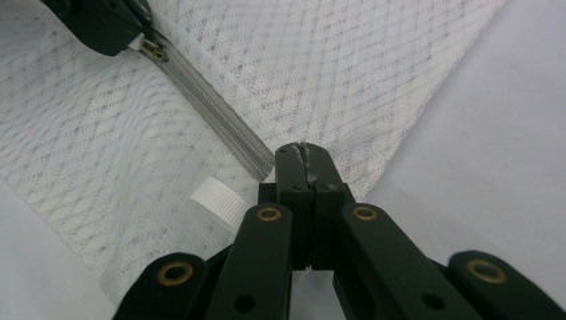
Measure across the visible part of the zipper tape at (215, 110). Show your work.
Real span ≈ 1.0 cm
Edges: (199, 111), (218, 94)
Span in the image = sqrt((218 - 199)^2 + (111 - 94)^2) = 25 px
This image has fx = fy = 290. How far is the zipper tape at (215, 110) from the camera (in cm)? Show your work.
Distance = focal length * real span / span in the image = 290 * 1.0 / 25 = 11.6 cm
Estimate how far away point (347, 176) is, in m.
0.10
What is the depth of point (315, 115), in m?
0.12
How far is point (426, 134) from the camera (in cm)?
11.4
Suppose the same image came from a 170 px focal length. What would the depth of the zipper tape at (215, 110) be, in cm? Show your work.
Distance = focal length * real span / span in the image = 170 * 1.0 / 25 = 6.8 cm
